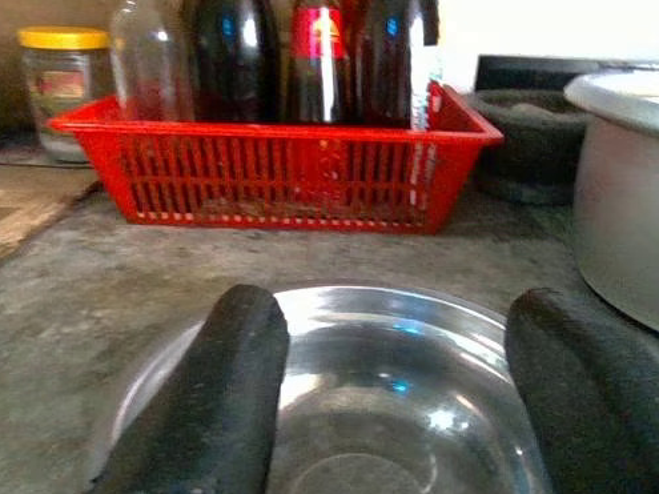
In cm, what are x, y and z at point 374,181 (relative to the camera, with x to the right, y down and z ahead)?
(3.3, -4.7, 39.9)

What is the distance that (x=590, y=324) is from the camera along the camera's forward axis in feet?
0.26

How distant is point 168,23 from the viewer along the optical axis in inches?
15.39

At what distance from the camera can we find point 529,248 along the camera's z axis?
1.316 ft

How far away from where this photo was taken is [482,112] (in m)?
0.48

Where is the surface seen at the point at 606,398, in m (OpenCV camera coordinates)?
(0.035, 0.019, 0.066)

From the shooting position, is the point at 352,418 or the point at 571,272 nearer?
the point at 352,418

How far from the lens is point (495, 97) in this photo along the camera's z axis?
1.853 feet

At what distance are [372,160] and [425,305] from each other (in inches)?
7.10

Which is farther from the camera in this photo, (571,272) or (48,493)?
(571,272)

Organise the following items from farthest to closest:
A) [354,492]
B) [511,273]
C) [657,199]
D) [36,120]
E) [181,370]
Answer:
[36,120] > [511,273] > [657,199] > [354,492] > [181,370]

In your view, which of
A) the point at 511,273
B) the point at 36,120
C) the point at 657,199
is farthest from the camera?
the point at 36,120

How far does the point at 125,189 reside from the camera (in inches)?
16.04

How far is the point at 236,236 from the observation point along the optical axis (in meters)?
0.41

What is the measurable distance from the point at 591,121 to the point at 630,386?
0.935 ft

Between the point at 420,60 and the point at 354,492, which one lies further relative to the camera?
the point at 420,60

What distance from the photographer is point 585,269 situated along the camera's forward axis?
1.103ft

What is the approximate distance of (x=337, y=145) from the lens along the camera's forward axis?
376 mm

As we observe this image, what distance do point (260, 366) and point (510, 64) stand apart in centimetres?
59.1

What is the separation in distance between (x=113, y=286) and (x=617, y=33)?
21.95 inches

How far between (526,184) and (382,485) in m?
0.36

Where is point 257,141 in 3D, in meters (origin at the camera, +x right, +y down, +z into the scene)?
(-0.049, -0.072, 0.378)

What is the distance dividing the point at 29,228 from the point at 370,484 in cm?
31.9
